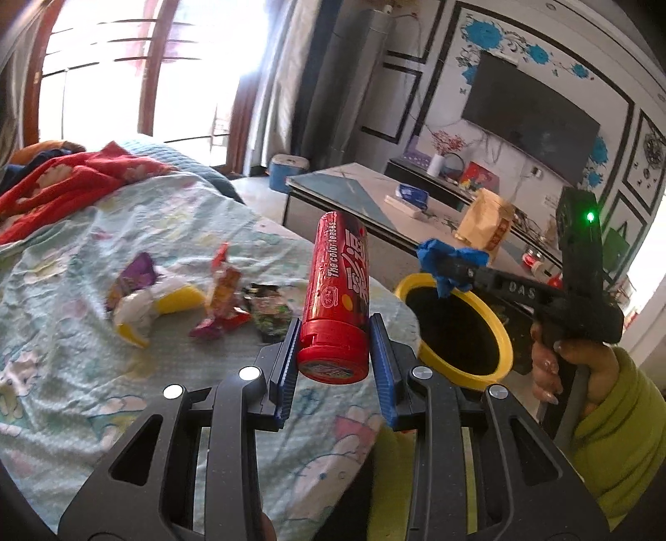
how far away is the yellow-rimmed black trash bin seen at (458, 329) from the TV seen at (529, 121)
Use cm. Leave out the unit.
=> 216.9
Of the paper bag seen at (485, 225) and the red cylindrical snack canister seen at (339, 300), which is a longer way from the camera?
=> paper bag
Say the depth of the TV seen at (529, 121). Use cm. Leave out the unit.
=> 145.0
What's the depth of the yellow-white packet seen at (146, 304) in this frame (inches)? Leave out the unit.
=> 7.2
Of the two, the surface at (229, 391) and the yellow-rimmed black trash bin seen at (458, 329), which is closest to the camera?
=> surface at (229, 391)
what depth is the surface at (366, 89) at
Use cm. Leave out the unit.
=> 190.9
